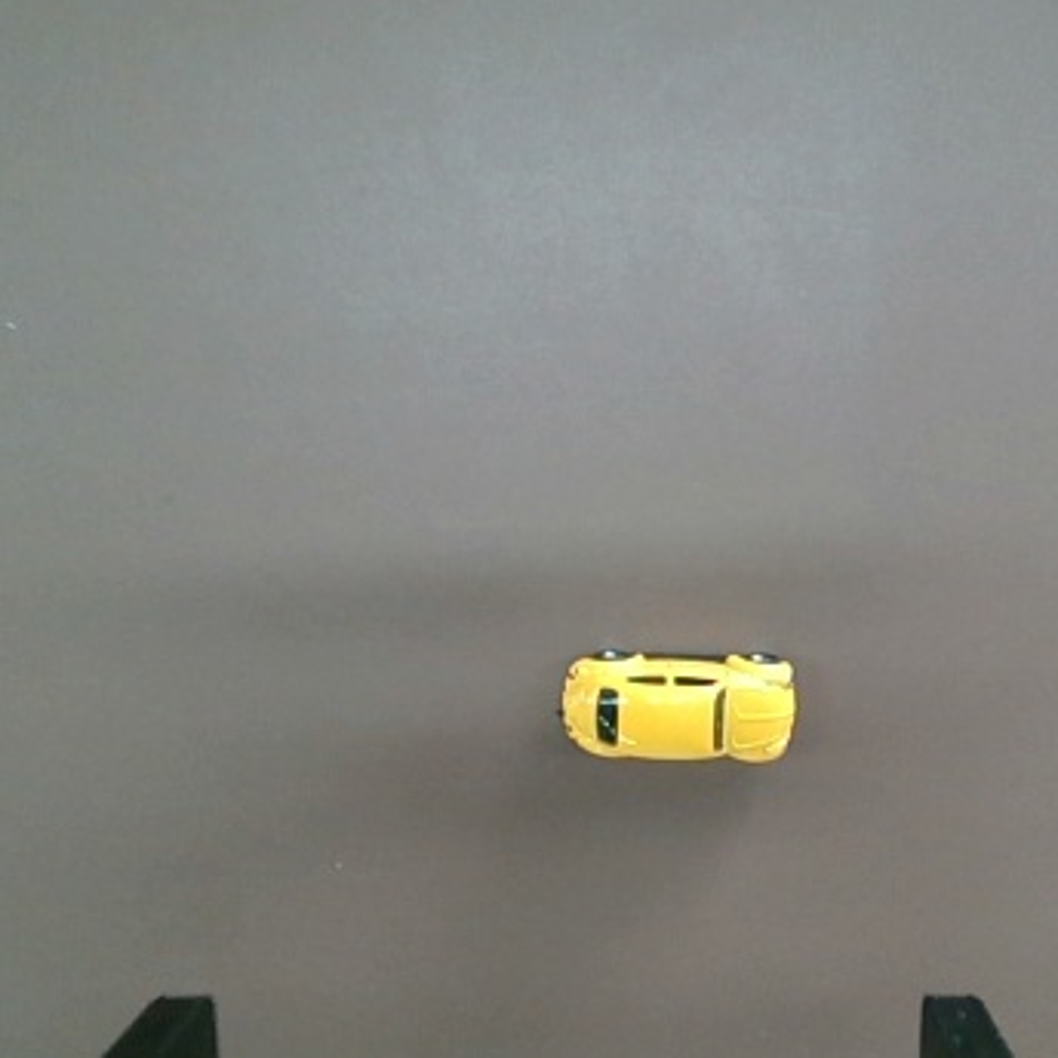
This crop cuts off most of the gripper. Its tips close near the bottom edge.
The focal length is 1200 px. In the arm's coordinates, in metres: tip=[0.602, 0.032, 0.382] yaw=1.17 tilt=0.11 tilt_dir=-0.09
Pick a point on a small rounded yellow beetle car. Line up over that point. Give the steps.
Small rounded yellow beetle car: pixel (678, 708)
Where the gripper would land: (596, 539)
Offset right in the image ≈ 0.034 m
Offset up in the image ≈ -0.070 m
Image right, in the arm's axes = (cos(yaw), sin(yaw)) = (cos(1.17), sin(1.17)) = (0.390, 0.921)
Image up, in the arm's axes = (-sin(yaw), cos(yaw)) = (-0.921, 0.390)
Move = offset right × image right + offset up × image up = 0.034 × (0.390, 0.921) + (-0.070) × (-0.921, 0.390) = (0.078, 0.004) m
New position = tip + move = (0.602, 0.032) + (0.078, 0.004) = (0.680, 0.036) m
Distance to move = √(0.078² + 0.004²) = 0.078 m
Lined up before moving (within 0.02 m)? 0.078 ≥ 0.02, so no
